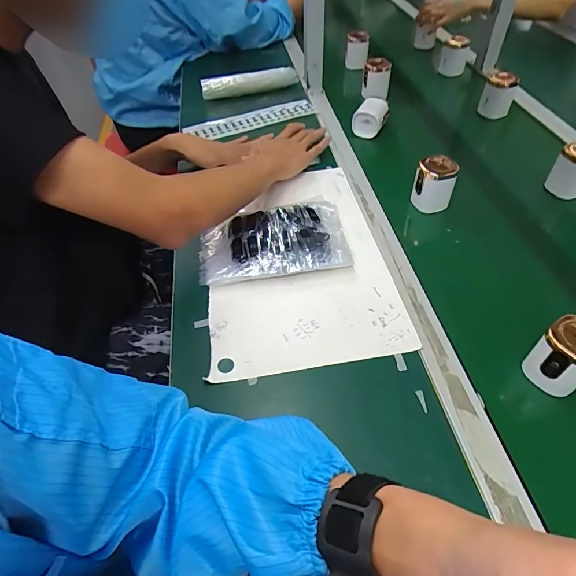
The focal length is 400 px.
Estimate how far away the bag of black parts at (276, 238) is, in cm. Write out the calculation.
Opposite edges: (199, 252), (343, 231)
Actual size ≈ 21.5 cm
Size in the image = sqrt((343 - 199)^2 + (252 - 231)^2) = 146 px
Distance from the camera = focal length * actual size / size in the image = 400 * 21.5 / 146 = 58.9 cm
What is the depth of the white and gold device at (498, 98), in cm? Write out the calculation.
Opposite edges: (506, 71), (490, 119)
Actual size ≈ 10.5 cm
Size in the image = sqrt((506 - 490)^2 + (119 - 71)^2) = 51 px
Distance from the camera = focal length * actual size / size in the image = 400 * 10.5 / 51 = 82.4 cm
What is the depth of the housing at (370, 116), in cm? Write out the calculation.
Opposite edges: (370, 97), (370, 139)
Actual size ≈ 8.4 cm
Size in the image = 139 - 97 = 42 px
Distance from the camera = focal length * actual size / size in the image = 400 * 8.4 / 42 = 80.0 cm
